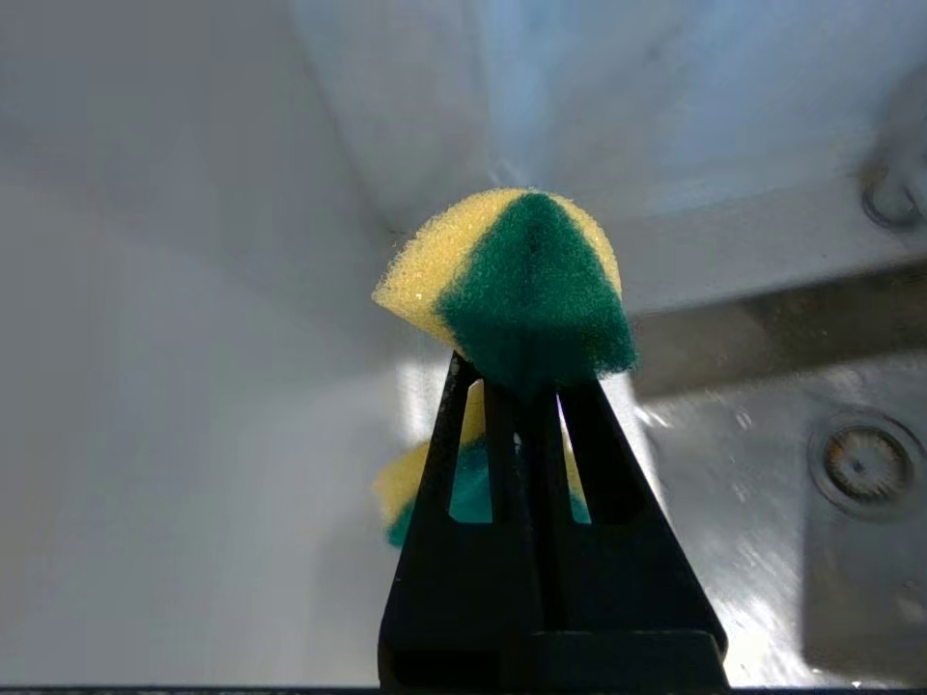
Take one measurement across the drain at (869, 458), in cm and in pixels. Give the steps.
True size: about 11.6 cm
Endpoints: (861, 517), (876, 413)
Apparent size = sqrt((876 - 861)^2 + (517 - 413)^2) = 105 px
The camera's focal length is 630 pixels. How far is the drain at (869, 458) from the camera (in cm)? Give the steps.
Distance = focal length * true size / apparent size = 630 * 11.6 / 105 = 69.6 cm
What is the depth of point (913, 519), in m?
0.629
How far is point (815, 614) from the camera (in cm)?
60.6
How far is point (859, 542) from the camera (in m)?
0.628
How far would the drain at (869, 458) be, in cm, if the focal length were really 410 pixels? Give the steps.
Distance = focal length * true size / apparent size = 410 * 11.6 / 105 = 45.3 cm
